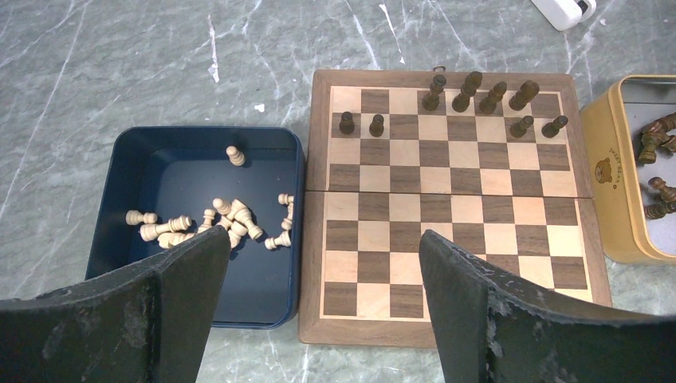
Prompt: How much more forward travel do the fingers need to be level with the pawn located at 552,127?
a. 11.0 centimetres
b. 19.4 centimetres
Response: b

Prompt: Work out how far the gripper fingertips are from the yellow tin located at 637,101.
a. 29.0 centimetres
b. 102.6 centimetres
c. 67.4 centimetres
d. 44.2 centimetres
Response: d

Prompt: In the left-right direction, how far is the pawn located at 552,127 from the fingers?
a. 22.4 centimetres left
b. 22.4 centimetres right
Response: b

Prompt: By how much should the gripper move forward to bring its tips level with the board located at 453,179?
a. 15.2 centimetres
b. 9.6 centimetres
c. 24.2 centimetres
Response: a

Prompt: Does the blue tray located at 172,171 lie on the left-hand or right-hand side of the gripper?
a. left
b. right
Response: a

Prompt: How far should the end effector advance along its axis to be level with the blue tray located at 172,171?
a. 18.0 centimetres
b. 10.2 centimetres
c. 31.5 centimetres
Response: a

